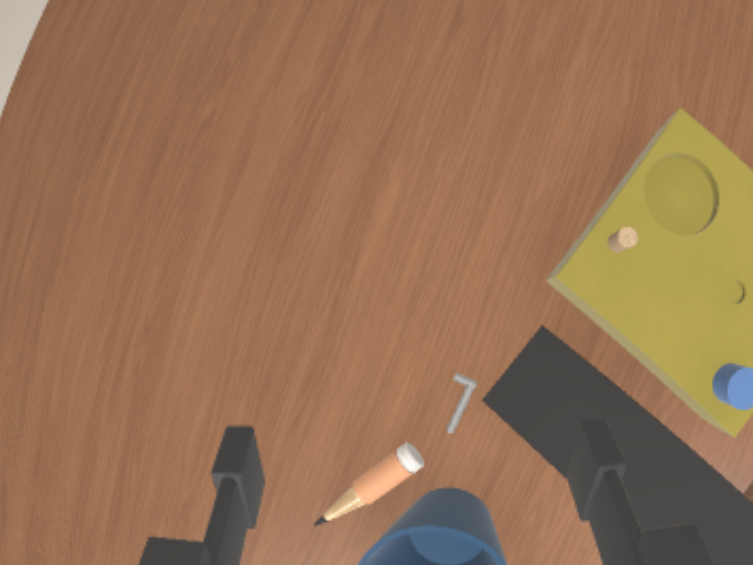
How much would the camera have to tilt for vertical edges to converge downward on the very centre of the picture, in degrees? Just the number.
13
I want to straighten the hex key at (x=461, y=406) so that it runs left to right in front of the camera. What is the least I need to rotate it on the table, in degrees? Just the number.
66
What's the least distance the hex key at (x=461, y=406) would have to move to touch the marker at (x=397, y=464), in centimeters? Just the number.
2
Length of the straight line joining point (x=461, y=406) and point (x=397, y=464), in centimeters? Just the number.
5
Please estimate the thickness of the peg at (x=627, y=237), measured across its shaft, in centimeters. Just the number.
1
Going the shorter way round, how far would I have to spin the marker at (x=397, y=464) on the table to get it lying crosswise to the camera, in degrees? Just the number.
40
